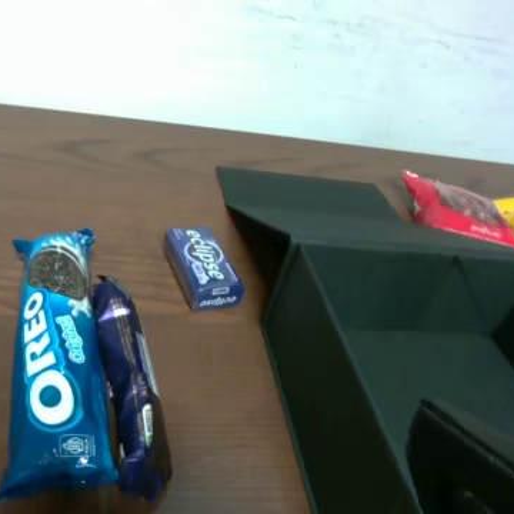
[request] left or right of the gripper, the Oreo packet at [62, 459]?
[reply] I'd say left.
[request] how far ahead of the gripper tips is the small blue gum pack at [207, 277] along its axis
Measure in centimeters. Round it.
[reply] 23 centimeters along the approach axis.
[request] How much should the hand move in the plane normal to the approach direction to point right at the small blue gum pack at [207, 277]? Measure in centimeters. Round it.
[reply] Go 1 centimeter to the right and 9 centimeters down.
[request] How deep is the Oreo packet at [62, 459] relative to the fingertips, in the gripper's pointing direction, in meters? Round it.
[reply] Estimated 0.08 meters.
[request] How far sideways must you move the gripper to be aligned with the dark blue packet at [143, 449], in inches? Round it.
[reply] Around 1 inch to the left.
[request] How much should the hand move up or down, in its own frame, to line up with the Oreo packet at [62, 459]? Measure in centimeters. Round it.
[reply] The up/down offset of the Oreo packet at [62, 459] from the tool axis, in the gripper frame, is 10 centimeters down.
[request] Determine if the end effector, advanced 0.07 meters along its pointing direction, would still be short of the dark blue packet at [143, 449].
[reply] Yes
